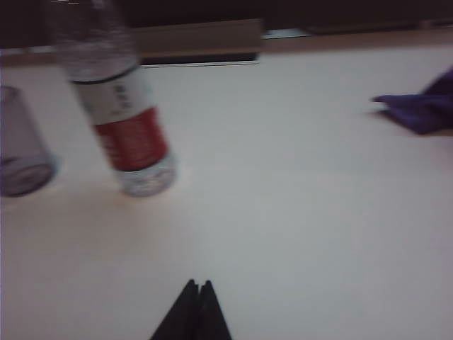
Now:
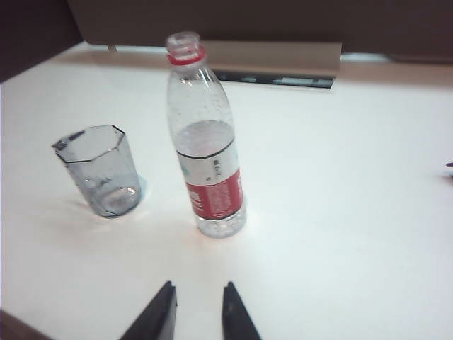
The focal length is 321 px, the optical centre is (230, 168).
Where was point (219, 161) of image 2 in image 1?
[123, 87]
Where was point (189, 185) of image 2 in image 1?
[96, 128]
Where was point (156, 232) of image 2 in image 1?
[71, 201]
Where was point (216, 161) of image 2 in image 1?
[119, 88]
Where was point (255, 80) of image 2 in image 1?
[182, 62]
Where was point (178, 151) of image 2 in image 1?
[74, 84]
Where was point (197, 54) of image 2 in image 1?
out of view
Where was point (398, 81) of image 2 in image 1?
[318, 47]
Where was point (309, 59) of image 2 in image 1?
[234, 38]
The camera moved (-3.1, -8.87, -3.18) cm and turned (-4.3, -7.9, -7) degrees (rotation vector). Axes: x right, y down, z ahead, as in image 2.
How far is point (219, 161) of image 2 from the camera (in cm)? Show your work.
Same point in image 1: (123, 87)
Lens distortion: small
With the camera's turn undone = (123, 87) rotated by (4.3, 7.9, 7) degrees = (180, 54)
Disparity in y = 54 - 161 = -107 px
Pixels from centre = 54 - 168 = -114 px
Depth = (focal length · move down - pixels from centre · move ahead) / disparity = (321 · (-8.87) - (-114) · (-3.18)) / (-107) = (-2847.27 - 362.52) / (-107) = -3209.79 / (-107) = 30.0 cm
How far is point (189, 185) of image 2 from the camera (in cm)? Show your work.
Same point in image 1: (96, 128)
Lens distortion: small
With the camera's turn undone = (96, 128) rotated by (4.3, 7.9, 7) degrees = (151, 93)
Disparity in y = 93 - 185 = -92 px
Pixels from centre = 93 - 168 = -75 px
Depth = (focal length · move down - pixels from centre · move ahead) / disparity = (321 · (-8.87) - (-75) · (-3.18)) / (-92) = (-2847.27 - 238.5) / (-92) = -3085.77 / (-92) = 33.5 cm
